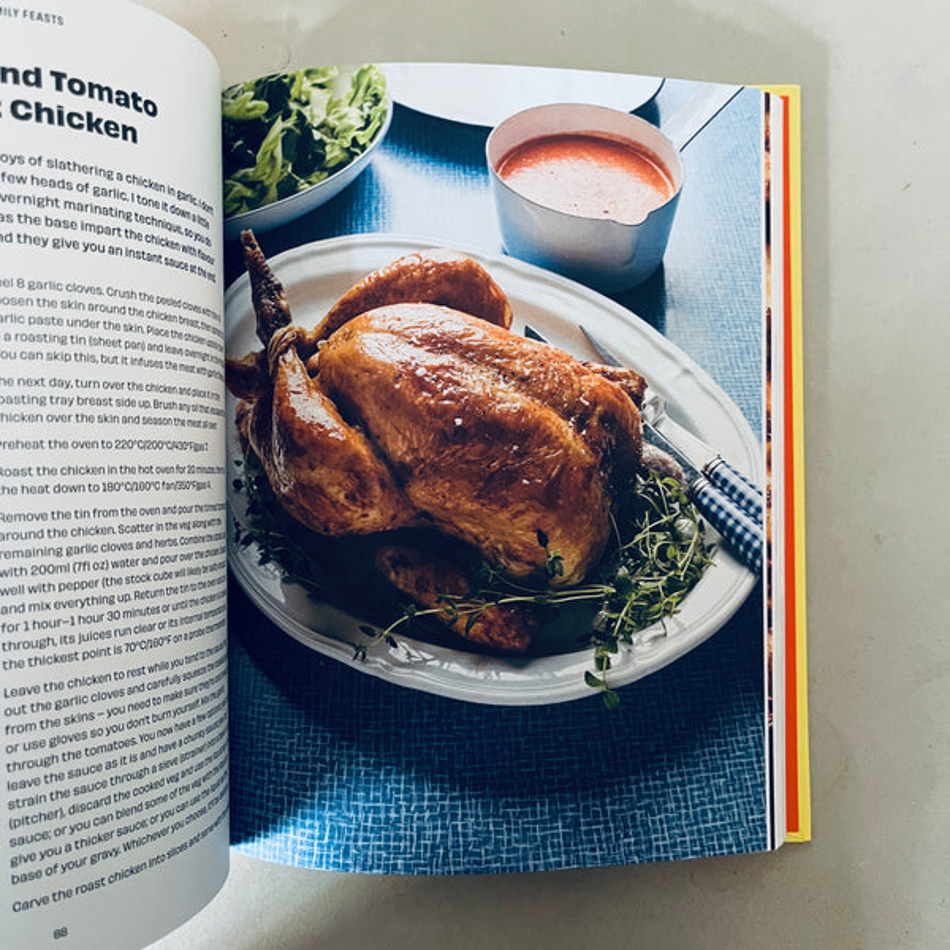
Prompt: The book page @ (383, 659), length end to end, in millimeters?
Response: The span of the book page @ (383, 659) along its longest direction is 250 mm.

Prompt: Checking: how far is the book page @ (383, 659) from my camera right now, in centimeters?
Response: The depth of the book page @ (383, 659) is 33 cm.

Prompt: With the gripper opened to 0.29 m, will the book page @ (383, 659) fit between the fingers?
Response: Yes

